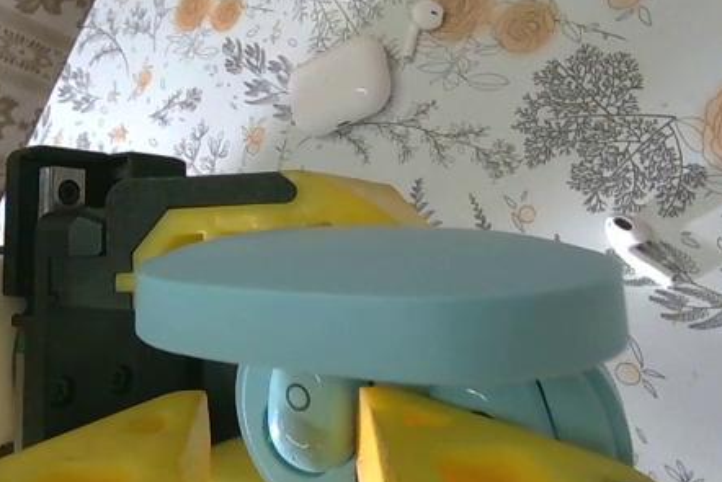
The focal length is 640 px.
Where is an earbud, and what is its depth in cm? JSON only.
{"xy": [629, 236], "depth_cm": 23.6}
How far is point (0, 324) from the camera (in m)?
0.14
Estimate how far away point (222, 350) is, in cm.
6.6
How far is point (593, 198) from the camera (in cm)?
26.1
